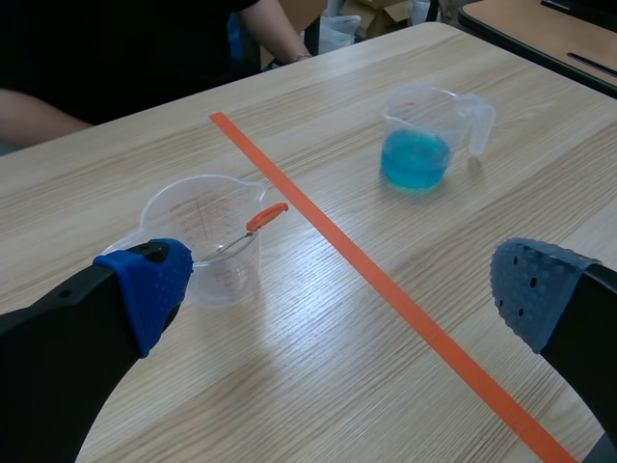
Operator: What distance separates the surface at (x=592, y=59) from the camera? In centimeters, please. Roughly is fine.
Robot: 67cm
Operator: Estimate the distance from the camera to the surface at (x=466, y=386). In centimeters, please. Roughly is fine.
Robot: 30cm
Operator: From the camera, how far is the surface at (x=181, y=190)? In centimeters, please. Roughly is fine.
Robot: 31cm
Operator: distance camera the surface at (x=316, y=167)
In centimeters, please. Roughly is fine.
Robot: 46cm
